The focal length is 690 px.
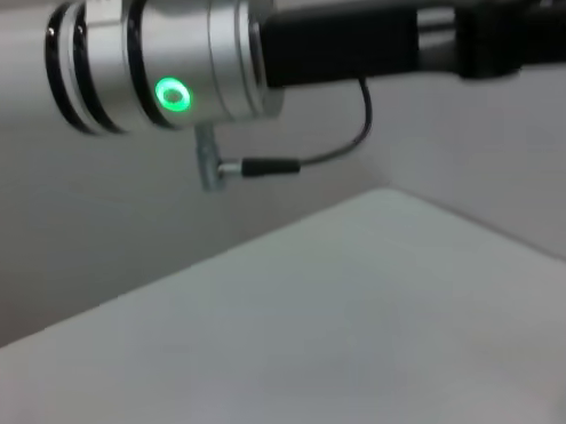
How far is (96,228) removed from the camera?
108.8 centimetres

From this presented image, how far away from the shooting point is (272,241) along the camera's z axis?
82.6cm

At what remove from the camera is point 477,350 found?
0.54 meters

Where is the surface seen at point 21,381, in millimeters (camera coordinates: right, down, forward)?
(-260, 168, 689)

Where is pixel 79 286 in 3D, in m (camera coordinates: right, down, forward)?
(-0.329, 0.120, 1.115)

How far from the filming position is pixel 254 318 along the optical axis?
674 mm

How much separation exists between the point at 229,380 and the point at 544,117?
352 millimetres

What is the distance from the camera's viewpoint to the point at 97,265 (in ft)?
3.65

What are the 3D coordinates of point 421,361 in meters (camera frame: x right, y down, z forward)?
(0.108, 0.117, 0.545)

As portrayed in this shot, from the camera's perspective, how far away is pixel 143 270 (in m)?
1.14

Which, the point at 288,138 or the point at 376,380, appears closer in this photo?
the point at 376,380

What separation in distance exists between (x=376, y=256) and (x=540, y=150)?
7.61 inches

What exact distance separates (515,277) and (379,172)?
0.26 m

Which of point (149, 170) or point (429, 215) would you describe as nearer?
point (429, 215)

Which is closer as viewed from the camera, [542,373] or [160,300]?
[542,373]

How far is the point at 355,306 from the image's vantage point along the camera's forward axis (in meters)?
0.64

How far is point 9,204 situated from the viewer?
1.04m

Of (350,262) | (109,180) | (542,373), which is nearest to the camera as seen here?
(542,373)

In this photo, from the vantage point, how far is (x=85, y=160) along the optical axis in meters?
1.04

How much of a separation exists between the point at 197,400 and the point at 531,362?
0.27 m

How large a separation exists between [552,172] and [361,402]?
27.0 cm

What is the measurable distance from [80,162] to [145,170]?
9.7cm

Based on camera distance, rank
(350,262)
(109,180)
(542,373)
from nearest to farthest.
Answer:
(542,373) < (350,262) < (109,180)
